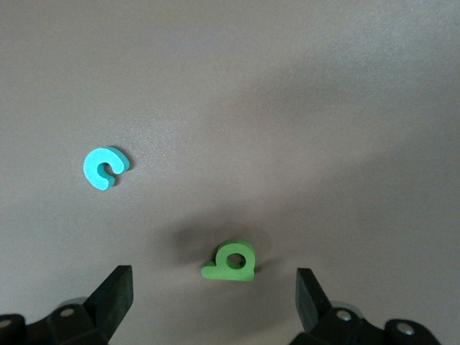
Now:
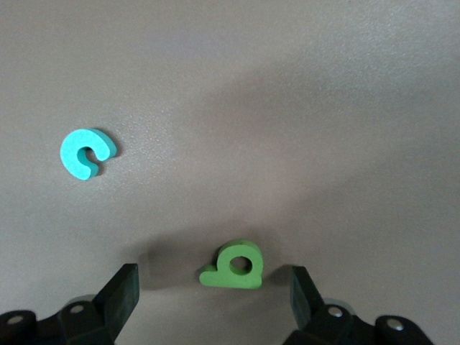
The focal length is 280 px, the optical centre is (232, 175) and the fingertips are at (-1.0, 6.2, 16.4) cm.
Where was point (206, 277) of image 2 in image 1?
[206, 271]
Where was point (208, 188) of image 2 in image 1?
[207, 195]
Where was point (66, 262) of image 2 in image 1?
[89, 259]
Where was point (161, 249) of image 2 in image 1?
[167, 247]
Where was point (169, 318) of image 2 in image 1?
[176, 306]
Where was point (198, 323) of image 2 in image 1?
[201, 310]
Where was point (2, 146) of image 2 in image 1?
[35, 163]
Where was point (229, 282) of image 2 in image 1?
[226, 275]
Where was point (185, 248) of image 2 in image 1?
[189, 245]
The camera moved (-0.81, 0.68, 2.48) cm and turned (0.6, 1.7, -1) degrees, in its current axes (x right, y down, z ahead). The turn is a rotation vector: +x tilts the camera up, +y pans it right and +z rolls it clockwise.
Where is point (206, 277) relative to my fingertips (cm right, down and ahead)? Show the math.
Same point in image 1: (206, 271)
Lens distortion: small
Without the rotation = (206, 271) rotated by (-0.6, -1.7, 1) degrees = (196, 274)
Disparity in x = 196 − 206 = -10 px
Pixels from centre = 196 − 232 = -36 px
Depth = (focal length × move right − pixels from centre × move ahead) ÷ disparity = (280 × (-0.81) − (-36) × 2.48) ÷ (-10) = (-226.8 − (-89.28)) ÷ (-10) = -137.52 ÷ (-10) = 13.8 cm
Right of the camera = (x − centre x) × depth ÷ focal length = (206 − 232) × 13.8 ÷ 280 = -1.3 cm
Down from the camera = (y − centre y) × depth ÷ focal length = (277 − 175) × 13.8 ÷ 280 = 5.0 cm
From the fingertips = (right, down, depth) − fingertips = (-1.3, 5.0, 13.8) − (-1.0, 6.2, 16.4) = (-0.3, -1.2, -2.6) cm
Between the fingers? maybe
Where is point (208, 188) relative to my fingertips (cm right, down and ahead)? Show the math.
Same point in image 1: (207, 195)
Lens distortion: small
Without the rotation = (207, 195) rotated by (-0.6, -1.7, 1) degrees = (198, 198)
Disparity in x = 198 − 208 = -10 px
Pixels from centre = 198 − 232 = -34 px
Depth = (focal length × move right − pixels from centre × move ahead) ÷ disparity = (280 × (-0.81) − (-34) × 2.48) ÷ (-10) = (-226.8 − (-84.32)) ÷ (-10) = -142.48 ÷ (-10) = 14.2 cm
Right of the camera = (x − centre x) × depth ÷ focal length = (208 − 232) × 14.2 ÷ 280 = -1.2 cm
Down from the camera = (y − centre y) × depth ÷ focal length = (188 − 175) × 14.2 ÷ 280 = 0.7 cm
From the fingertips = (right, down, depth) − fingertips = (-1.2, 0.7, 14.2) − (-1.0, 6.2, 16.4) = (-0.2, -5.5, -2.2) cm
Between the fingers? no
